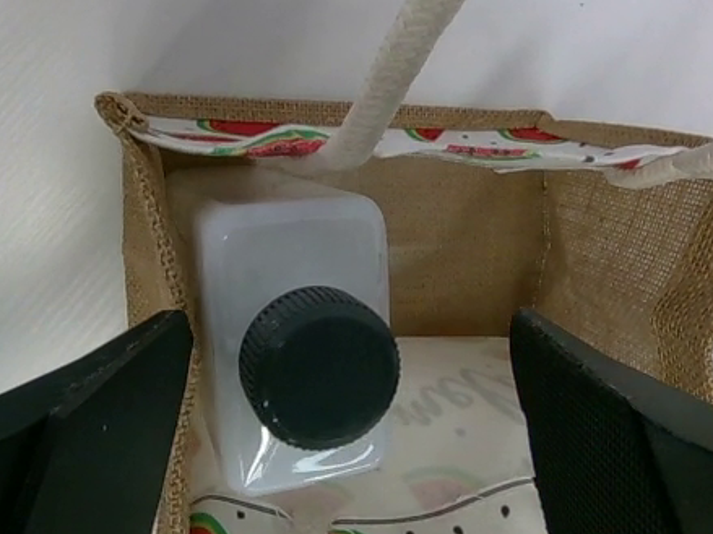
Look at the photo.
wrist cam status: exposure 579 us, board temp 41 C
**Question:** How wide must the gripper open to fit around the dark round cap at 296,359 in centimeters?
**Answer:** 3 cm, roughly.

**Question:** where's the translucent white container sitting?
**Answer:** It's inside the burlap bag, up against the left side.

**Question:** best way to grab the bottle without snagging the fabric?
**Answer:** Close the jaws on the black cap and lift straight up, keeping clear of the burlap sides and the rope handle.

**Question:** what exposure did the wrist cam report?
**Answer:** The wrist cam reported an exposure of 579 us.

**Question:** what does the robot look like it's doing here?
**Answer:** It seems to be either putting a bottle into a bag or taking it out.

